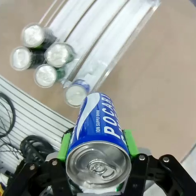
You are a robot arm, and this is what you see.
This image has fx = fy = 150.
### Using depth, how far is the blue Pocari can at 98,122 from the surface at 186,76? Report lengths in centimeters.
It's about 45.6 centimeters.

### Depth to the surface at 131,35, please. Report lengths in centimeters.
I'd say 41.4 centimeters.

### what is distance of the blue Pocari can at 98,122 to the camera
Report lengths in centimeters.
12.6 centimeters.

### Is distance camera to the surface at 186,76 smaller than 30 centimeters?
No

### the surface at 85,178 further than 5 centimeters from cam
Yes

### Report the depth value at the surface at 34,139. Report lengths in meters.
Maybe 0.647 meters.

